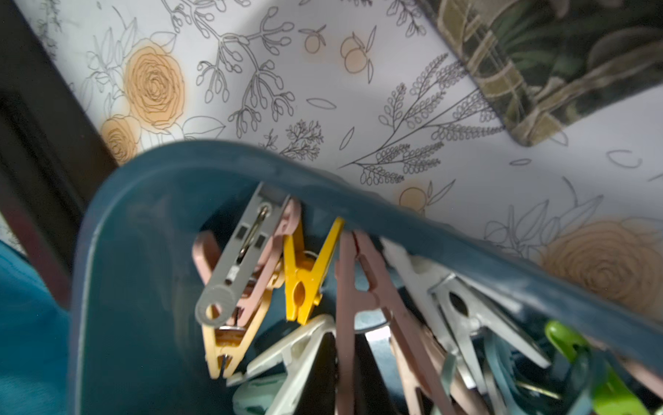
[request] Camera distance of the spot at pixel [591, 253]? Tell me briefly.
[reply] About 9.3cm.
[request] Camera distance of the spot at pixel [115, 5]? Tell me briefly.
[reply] About 13.0cm.
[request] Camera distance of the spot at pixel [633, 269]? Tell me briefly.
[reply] About 9.0cm.
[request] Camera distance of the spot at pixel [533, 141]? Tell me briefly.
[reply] About 8.8cm.
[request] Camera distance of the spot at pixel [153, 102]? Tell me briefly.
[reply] About 13.6cm.
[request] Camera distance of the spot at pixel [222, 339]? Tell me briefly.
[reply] About 13.0cm.
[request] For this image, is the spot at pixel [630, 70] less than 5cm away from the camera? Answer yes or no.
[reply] no
